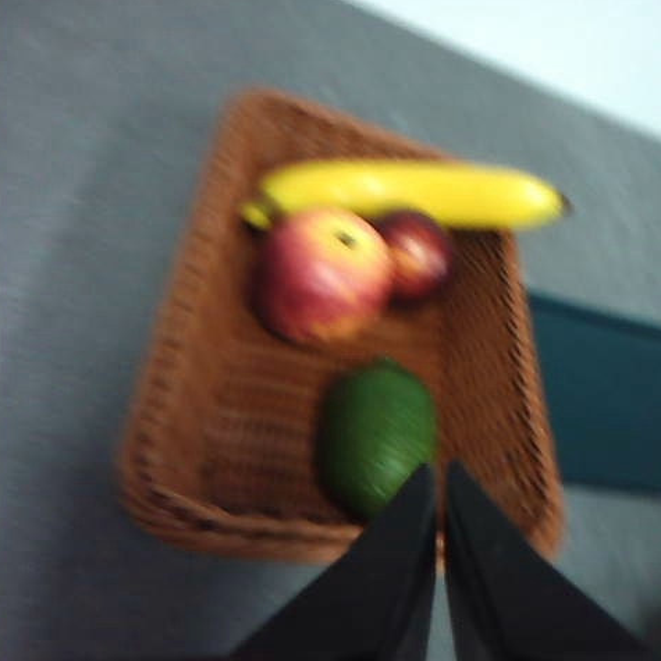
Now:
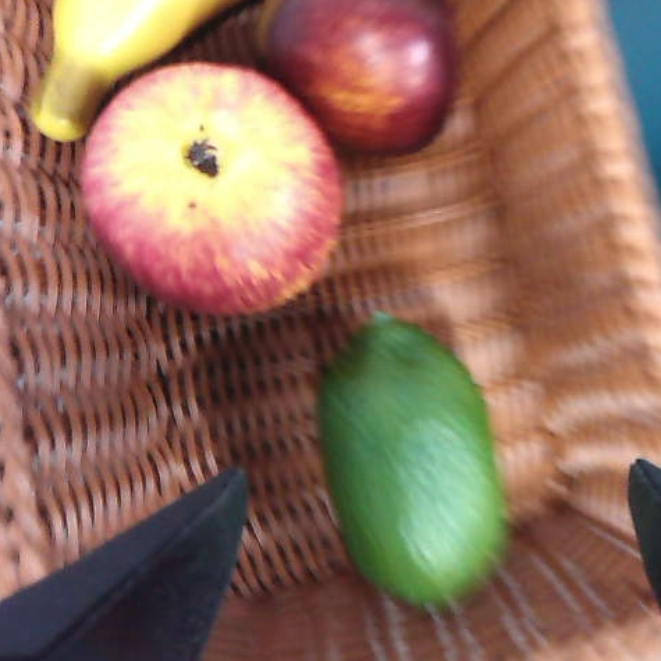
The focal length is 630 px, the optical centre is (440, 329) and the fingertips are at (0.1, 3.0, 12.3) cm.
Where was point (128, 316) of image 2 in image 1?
[240, 312]
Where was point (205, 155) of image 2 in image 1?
[346, 237]
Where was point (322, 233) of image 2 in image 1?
[374, 300]
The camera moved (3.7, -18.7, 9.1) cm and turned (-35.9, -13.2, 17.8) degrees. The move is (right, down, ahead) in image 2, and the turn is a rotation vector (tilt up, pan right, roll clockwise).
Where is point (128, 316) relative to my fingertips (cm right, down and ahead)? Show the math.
In image 1: (240, 312)
Lens distortion: small
With the camera's turn undone = (240, 312) rotated by (35.9, 13.2, -17.8) degrees = (304, -76)
Shift in y = -76 − 316 = -392 px
Pixels from centre = -76 − 329 = -405 px
Depth = (focal length × move down − pixels from centre × move ahead) / shift = (630 × (-18.7) − (-405) × 9.1) / (-392) = (-11781 − (-3685.5)) / (-392) = -8095.5 / (-392) = 20.7 cm
Right of the camera = (x − centre x) × depth / focal length = (128 − 440) × 20.7 / 630 = -10.3 cm
Down from the camera = (y − centre y) × depth / focal length = (316 − 329) × 20.7 / 630 = -0.4 cm
Offset = (right, down, depth) − fingertips = (-10.3, -0.4, 20.7) − (0.1, 3.0, 12.3) = (-10.4, -3.4, 8.4) cm
Would the fingertips close on that exact spot? no
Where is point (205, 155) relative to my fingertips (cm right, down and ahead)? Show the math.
In image 1: (346, 237)
Lens distortion: small
With the camera's turn undone = (346, 237) rotated by (35.9, 13.2, -17.8) degrees = (379, -244)
Shift in y = -244 − 155 = -399 px
Pixels from centre = -244 − 329 = -573 px
Depth = (focal length × move down − pixels from centre × move ahead) / shift = (630 × (-18.7) − (-573) × 9.1) / (-399) = (-11781 − (-5214.3)) / (-399) = -6566.7 / (-399) = 16.5 cm
Right of the camera = (x − centre x) × depth / focal length = (205 − 440) × 16.5 / 630 = -6.2 cm
Down from the camera = (y − centre y) × depth / focal length = (155 − 329) × 16.5 / 630 = -4.6 cm
Offset = (right, down, depth) − fingertips = (-6.2, -4.6, 16.5) − (0.1, 3.0, 12.3) = (-6.3, -7.6, 4.2) cm
Would the fingertips close on that exact spot? no
